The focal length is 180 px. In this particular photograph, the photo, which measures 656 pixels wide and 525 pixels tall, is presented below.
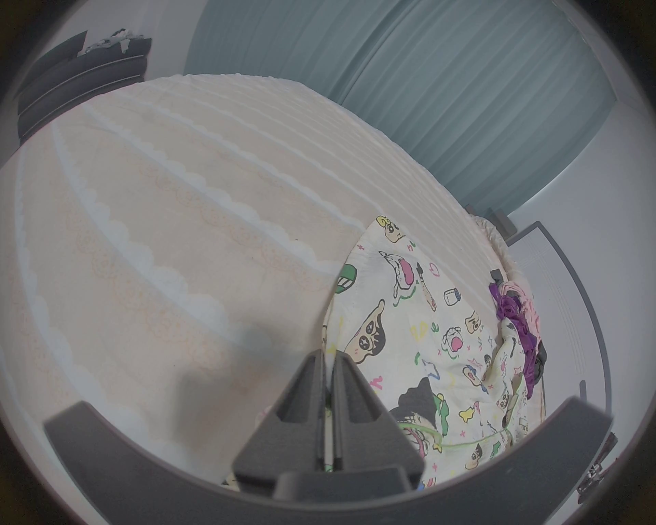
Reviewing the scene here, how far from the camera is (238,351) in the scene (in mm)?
83

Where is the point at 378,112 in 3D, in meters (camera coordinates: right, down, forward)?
(0.356, -1.038, 0.978)

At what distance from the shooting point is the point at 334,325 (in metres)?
0.103

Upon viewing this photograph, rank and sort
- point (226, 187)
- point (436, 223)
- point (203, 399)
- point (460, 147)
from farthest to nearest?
point (460, 147), point (436, 223), point (226, 187), point (203, 399)

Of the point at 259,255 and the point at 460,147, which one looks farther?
the point at 460,147

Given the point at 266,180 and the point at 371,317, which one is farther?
the point at 266,180

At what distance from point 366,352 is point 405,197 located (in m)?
0.355

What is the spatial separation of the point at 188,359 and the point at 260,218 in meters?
0.110

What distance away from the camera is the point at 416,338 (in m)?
0.143

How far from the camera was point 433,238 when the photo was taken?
32.0 cm

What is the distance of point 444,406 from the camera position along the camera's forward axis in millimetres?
119

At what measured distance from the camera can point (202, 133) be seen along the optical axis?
0.516 feet

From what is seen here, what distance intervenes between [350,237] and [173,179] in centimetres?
17.5

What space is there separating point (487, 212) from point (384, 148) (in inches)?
58.98

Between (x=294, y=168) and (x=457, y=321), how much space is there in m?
0.301

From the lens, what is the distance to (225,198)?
0.130 m

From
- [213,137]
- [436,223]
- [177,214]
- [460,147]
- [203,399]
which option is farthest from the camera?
[460,147]

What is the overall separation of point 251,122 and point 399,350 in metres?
0.351

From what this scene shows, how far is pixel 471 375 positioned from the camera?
5.26 inches

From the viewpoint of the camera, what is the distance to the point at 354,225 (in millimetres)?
197

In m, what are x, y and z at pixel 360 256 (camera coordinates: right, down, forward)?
(0.030, -0.005, 0.158)

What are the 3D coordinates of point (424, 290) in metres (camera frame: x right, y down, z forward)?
(0.111, 0.032, 0.184)

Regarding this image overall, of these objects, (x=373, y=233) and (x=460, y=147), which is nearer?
(x=373, y=233)
